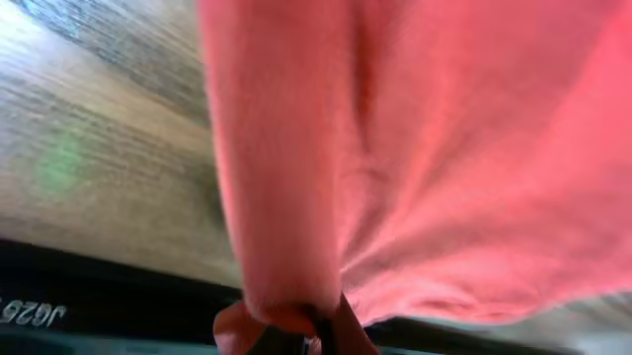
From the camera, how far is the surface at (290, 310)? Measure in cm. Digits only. 7.2
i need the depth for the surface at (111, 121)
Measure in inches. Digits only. 2.8
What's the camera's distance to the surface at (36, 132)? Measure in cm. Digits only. 7.2
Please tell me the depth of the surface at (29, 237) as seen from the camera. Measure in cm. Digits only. 11.0
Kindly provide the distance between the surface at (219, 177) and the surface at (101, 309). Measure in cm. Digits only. 8.1
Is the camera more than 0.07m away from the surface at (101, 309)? yes
